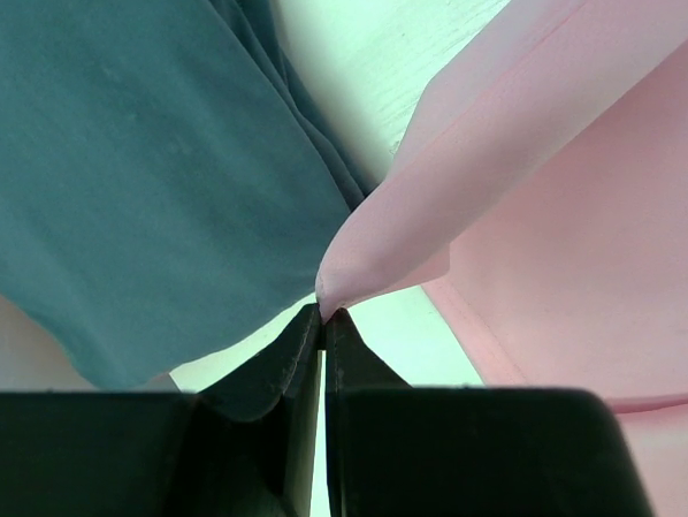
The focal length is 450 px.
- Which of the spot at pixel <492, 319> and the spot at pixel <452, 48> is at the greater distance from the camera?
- It's the spot at pixel <492, 319>.
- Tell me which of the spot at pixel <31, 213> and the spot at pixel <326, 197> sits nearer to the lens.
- That's the spot at pixel <326, 197>.
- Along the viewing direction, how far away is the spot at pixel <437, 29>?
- 192mm or so.
